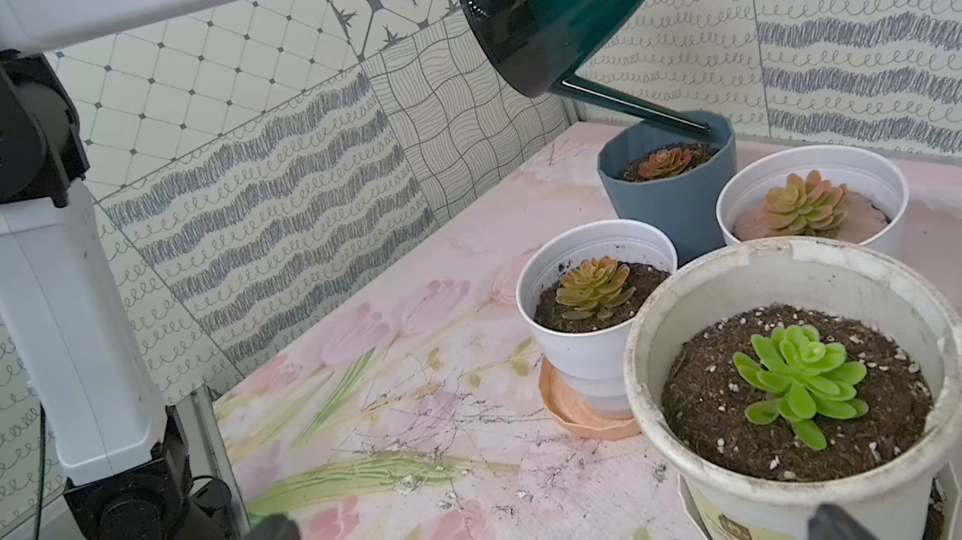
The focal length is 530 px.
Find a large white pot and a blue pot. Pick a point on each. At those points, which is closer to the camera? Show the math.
Large white pot: pixel (814, 274), depth ≈ 33.5 cm
Blue pot: pixel (676, 201), depth ≈ 49.1 cm
Compare the depths: 33.5 < 49.1
Closer to the camera: large white pot
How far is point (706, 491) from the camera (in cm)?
25.3
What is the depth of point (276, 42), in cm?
69.4
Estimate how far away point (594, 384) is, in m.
0.408
